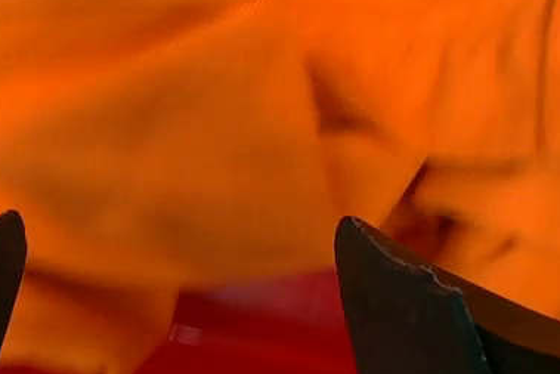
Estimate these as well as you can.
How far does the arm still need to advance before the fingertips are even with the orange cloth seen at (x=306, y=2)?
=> 12.9 cm
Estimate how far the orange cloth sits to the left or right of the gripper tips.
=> Right by 5.0 cm
